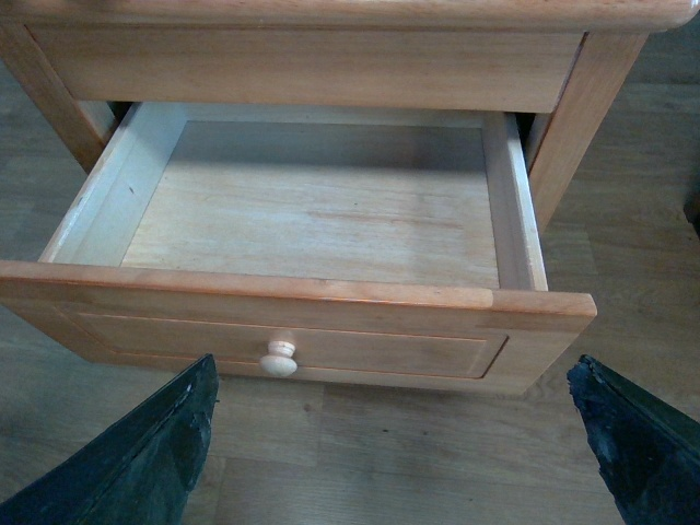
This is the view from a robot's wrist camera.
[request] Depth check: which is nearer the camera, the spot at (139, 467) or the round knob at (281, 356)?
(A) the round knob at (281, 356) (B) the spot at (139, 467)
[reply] (B) the spot at (139, 467)
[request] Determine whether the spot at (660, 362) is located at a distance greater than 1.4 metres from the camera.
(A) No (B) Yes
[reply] (A) No
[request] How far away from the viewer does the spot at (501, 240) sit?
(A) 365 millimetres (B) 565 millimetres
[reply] (A) 365 millimetres
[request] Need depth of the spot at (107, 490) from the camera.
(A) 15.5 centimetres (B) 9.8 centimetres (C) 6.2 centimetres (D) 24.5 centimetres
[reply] (C) 6.2 centimetres
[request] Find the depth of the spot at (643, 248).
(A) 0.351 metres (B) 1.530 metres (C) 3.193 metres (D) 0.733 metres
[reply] (D) 0.733 metres
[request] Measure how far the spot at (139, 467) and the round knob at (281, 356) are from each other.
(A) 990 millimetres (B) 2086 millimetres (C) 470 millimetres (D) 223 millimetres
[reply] (D) 223 millimetres
